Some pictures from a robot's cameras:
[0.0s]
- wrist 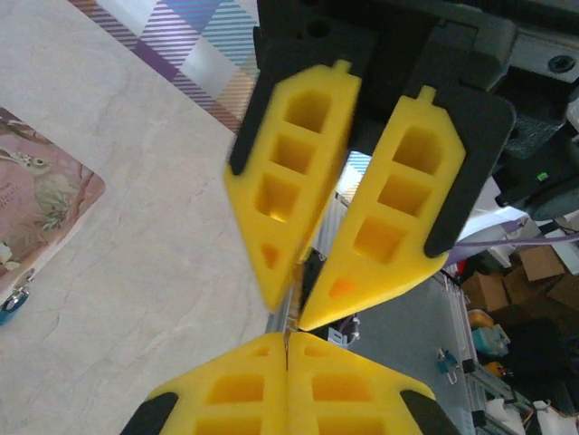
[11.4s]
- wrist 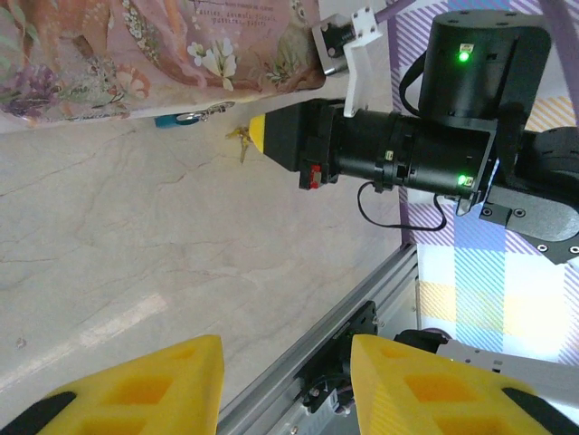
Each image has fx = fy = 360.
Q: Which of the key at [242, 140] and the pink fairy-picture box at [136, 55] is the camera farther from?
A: key
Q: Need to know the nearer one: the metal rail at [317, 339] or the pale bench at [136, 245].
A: pale bench
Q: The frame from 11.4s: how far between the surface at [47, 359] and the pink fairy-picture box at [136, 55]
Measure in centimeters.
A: 20.4
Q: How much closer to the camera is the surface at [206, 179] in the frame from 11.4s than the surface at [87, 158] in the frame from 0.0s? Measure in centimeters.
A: 13.2
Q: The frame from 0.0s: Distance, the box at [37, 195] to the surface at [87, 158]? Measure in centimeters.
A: 16.4
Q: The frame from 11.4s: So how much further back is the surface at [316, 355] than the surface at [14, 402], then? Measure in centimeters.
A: 25.6
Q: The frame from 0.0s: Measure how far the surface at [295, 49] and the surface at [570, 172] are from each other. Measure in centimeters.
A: 34.8
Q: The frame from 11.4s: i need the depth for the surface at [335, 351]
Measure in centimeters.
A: 50.6
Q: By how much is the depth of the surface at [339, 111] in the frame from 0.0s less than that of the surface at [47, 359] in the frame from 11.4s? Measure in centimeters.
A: 14.7
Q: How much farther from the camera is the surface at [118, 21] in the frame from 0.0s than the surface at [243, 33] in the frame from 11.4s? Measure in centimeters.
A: 42.0
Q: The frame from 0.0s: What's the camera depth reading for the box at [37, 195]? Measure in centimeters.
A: 31.0
